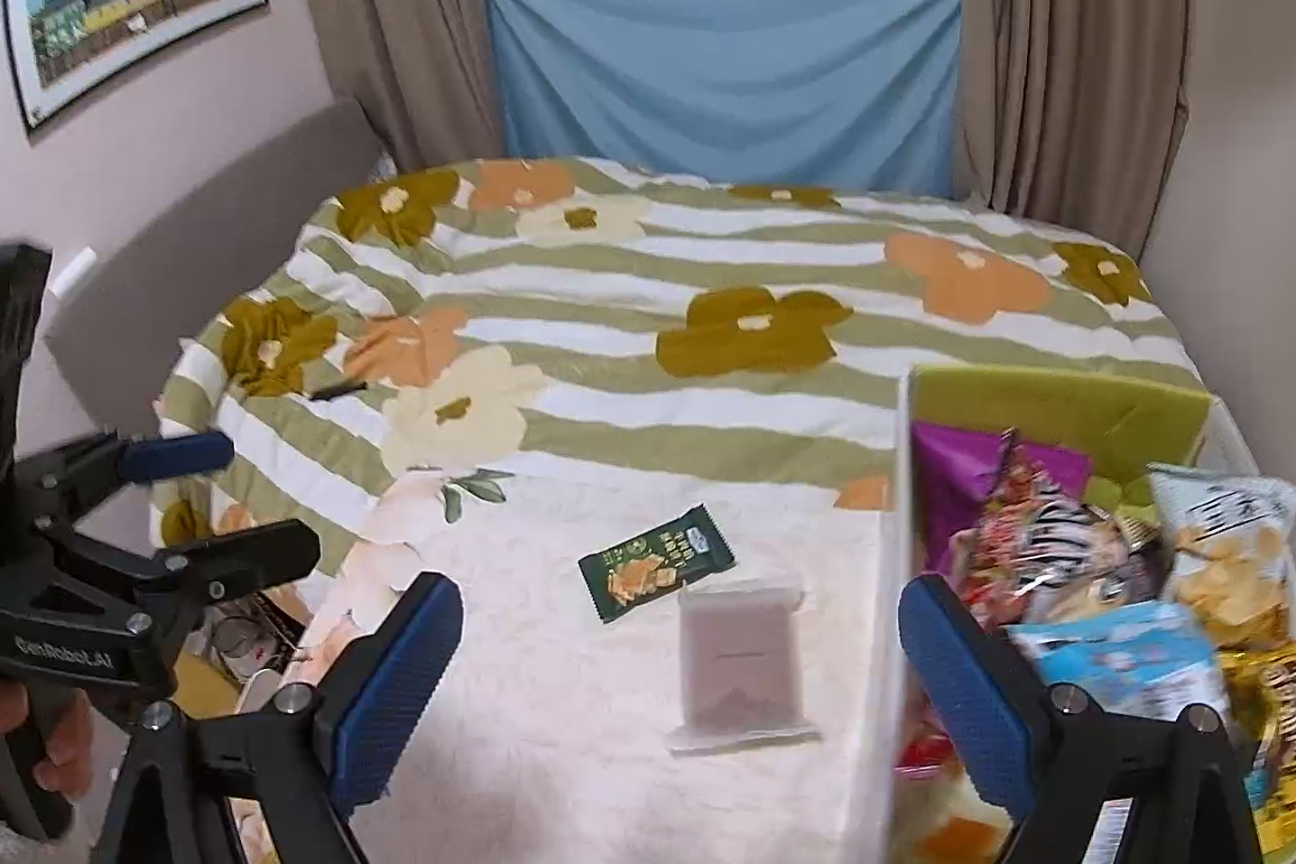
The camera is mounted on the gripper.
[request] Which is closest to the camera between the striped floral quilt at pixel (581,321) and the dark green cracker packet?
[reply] dark green cracker packet
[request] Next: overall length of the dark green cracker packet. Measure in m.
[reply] 0.102
